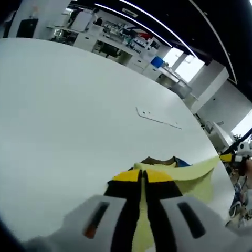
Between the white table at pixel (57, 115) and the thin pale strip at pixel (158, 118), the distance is 0.41 meters.
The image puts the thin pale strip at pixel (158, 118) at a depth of 0.49 meters.
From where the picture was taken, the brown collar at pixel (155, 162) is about 0.29 meters away.
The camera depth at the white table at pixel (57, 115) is 0.24 meters.
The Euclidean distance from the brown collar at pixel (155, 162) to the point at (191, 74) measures 6.13 meters.
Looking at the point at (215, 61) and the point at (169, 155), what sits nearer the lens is the point at (169, 155).
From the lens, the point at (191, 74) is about 4.63 meters away.
